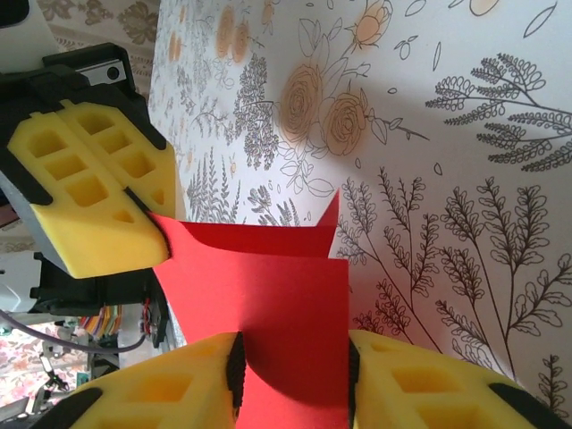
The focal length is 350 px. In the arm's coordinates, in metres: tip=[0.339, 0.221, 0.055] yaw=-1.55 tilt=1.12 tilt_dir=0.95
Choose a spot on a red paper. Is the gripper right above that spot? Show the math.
Red paper: pixel (264, 281)
Going straight down, the gripper lands at: (293, 347)
Error right in the image ≈ 0.005 m (measured in the arm's xy plane; from this camera angle, the point appears left of the landing spot)
Error up in the image ≈ 0.018 m
Image right, in the arm's axes = (cos(yaw), sin(yaw)) = (cos(-1.55), sin(-1.55)) = (0.021, -1.000)
Image up, in the arm's axes = (-sin(yaw), cos(yaw)) = (1.000, 0.021)
Move = error right · image right + error up · image up = 0.005 · (0.021, -1.000) + 0.018 · (1.000, 0.021) = (0.018, -0.005) m
New position = tip + move = (0.339, 0.221) + (0.018, -0.005) = (0.357, 0.216) m
Distance to move = √(0.018² + (-0.005)²) = 0.019 m
Lined up (within 0.02 m)? 0.019 < 0.02, so yes
